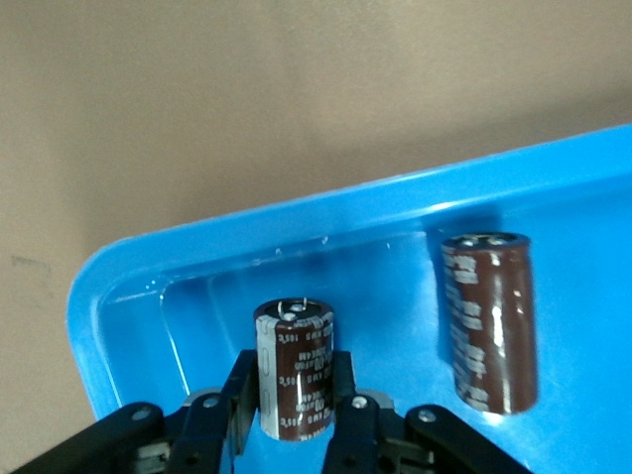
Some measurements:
Q1. What is the true 3D distance from the surface at [396, 141] to the surface at [572, 158] in metres?
A1. about 0.061 metres

Q2. What is the true 3D distance from the surface at [457, 245] to the surface at [382, 21] in metres?
A2. about 0.089 metres

Q3. What is the true 3D distance from the surface at [404, 139] to the surface at [26, 130] in metres?
A3. about 0.164 metres

Q4. Checking: how far is the surface at [404, 139] from my camera right now in metres?
A4. about 0.152 metres

Q5. Tell me how far into the scene the surface at [382, 21] sits, measured from the camera. Use metres.
A5. about 0.145 metres

Q6. i need the depth for the surface at [396, 141]
Use metres.
A6. about 0.152 metres

